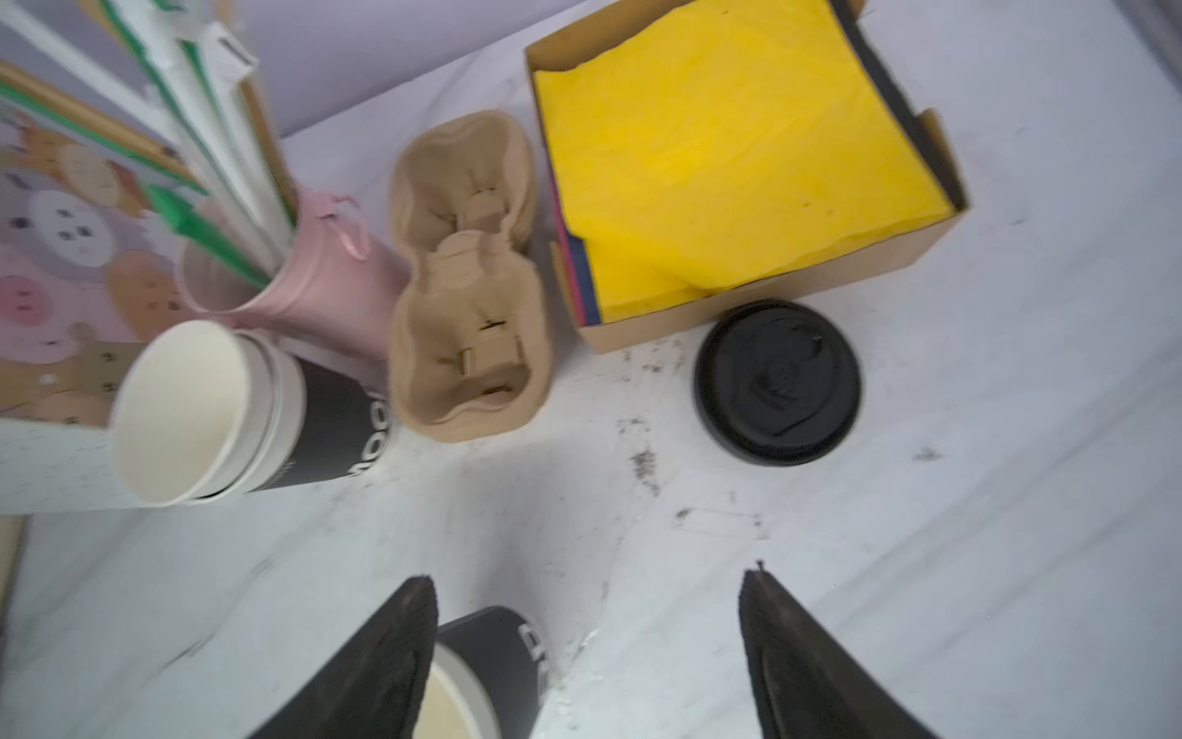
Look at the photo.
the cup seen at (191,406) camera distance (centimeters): 23.7
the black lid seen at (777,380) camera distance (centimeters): 22.1
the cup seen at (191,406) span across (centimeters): 8.0
